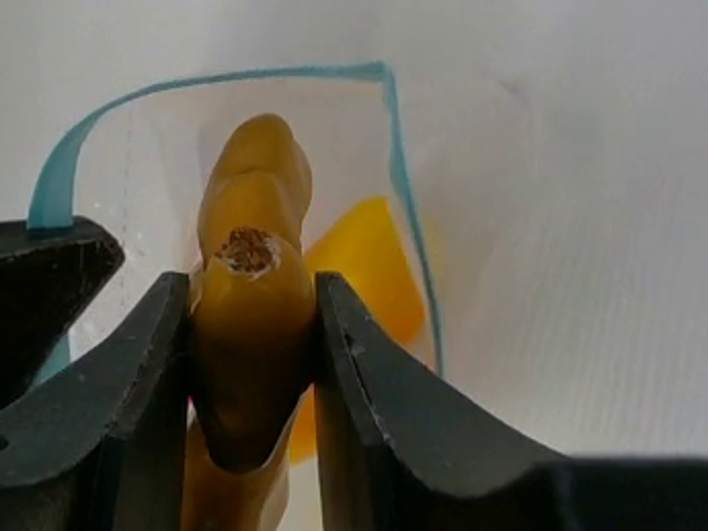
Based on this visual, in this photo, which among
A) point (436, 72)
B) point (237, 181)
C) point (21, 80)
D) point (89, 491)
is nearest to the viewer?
point (89, 491)

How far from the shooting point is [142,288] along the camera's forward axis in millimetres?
373

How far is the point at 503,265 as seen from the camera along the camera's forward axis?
0.32 metres

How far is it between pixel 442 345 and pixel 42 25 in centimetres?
25.8

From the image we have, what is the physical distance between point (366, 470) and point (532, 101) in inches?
10.52

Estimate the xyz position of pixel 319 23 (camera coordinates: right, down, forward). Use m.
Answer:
(-0.015, -0.107, 0.347)

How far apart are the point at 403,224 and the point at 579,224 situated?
0.07m

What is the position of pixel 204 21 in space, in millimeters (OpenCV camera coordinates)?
(-70, -115, 364)

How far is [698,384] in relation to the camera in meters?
0.30

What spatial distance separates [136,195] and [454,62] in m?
0.16

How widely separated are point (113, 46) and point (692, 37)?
25.7 cm

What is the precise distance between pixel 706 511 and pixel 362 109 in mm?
313

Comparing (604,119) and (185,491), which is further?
(604,119)

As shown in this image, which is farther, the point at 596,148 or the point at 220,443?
the point at 596,148

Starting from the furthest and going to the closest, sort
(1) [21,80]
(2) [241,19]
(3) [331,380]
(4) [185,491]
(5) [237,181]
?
1. (1) [21,80]
2. (2) [241,19]
3. (5) [237,181]
4. (4) [185,491]
5. (3) [331,380]

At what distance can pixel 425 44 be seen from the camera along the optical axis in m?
0.33

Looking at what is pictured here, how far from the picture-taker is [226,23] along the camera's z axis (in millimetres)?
361

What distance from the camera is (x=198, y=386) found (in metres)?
0.13

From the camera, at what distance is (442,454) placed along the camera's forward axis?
7.5 cm

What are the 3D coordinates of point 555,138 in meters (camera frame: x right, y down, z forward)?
(0.078, -0.050, 0.317)

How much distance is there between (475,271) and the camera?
0.33m

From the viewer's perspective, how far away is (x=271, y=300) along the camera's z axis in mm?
120
